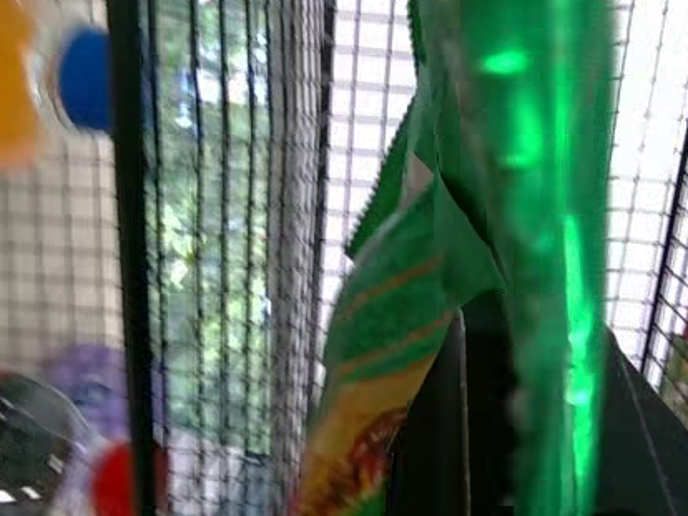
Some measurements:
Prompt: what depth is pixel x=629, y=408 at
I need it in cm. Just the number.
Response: 6.9

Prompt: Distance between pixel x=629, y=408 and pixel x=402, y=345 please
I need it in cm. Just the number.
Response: 5.5

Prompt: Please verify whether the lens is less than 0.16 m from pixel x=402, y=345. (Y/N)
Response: Y.

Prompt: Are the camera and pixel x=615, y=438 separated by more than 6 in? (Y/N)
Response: N.

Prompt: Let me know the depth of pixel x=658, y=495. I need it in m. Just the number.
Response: 0.059

